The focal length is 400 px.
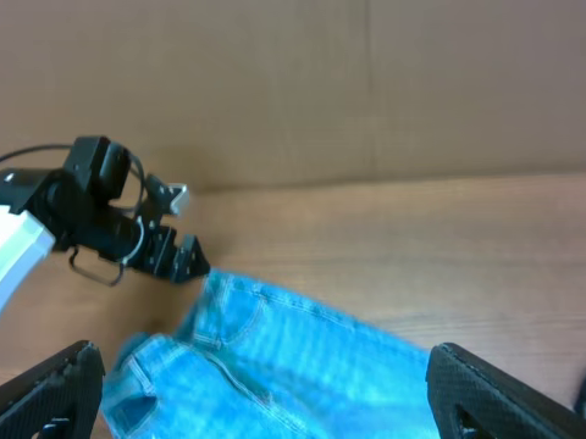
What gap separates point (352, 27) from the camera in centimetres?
51.2

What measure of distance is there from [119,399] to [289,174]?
18.21 inches

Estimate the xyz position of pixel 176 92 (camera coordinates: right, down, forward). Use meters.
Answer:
(-0.182, -0.199, 0.604)

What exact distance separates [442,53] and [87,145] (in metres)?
0.466

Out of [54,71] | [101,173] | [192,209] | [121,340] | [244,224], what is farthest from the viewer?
[192,209]

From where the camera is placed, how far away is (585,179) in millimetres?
665

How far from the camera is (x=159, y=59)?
0.558 metres

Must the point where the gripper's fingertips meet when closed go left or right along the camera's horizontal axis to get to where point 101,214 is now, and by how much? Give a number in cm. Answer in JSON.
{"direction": "left", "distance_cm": 20.7}

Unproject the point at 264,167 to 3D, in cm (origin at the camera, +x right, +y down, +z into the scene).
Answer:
(-5.5, -9.7, 73.8)

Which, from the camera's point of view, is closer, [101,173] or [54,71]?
[101,173]

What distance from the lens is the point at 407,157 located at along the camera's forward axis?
70.0cm

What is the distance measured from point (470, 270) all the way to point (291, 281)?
27.2 cm

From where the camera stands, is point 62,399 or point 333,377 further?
point 333,377

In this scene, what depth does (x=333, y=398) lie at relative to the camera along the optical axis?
1.747 ft

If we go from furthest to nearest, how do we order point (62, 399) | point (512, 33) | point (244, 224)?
point (244, 224) > point (512, 33) > point (62, 399)

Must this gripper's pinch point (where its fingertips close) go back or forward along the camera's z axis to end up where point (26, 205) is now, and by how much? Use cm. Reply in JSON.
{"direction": "forward", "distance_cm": 24.6}

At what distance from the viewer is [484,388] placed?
7.5 centimetres

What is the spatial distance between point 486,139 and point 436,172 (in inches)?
3.86

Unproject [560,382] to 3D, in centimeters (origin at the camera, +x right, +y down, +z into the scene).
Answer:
(32.3, 19.7, 50.1)

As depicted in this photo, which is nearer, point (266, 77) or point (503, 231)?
point (266, 77)

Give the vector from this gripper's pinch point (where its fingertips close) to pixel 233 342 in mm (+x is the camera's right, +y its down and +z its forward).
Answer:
(-84, 153, 508)

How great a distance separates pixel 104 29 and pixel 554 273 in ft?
2.347

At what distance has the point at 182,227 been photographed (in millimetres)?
772

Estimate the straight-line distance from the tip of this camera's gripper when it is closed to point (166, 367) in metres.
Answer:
0.480

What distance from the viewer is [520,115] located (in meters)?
0.614

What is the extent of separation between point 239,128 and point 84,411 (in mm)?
613

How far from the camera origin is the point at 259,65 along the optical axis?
0.562 meters
